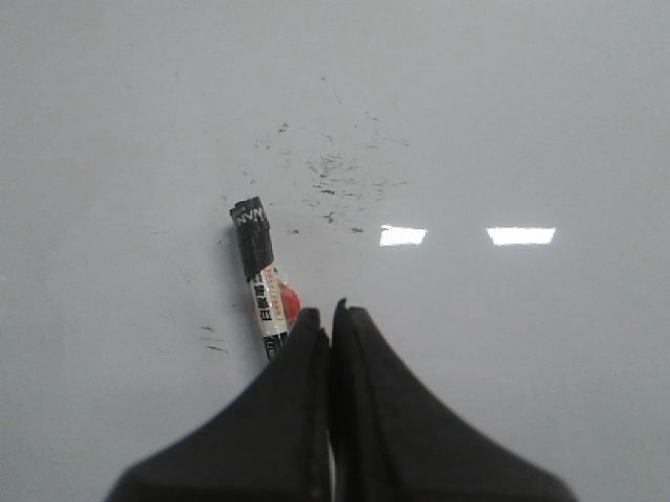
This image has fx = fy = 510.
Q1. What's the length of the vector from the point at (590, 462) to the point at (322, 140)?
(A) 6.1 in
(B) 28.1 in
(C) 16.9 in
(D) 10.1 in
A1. (D) 10.1 in

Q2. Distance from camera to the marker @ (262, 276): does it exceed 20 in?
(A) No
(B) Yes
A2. (A) No

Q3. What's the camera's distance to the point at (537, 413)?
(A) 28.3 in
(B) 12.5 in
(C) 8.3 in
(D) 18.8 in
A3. (B) 12.5 in

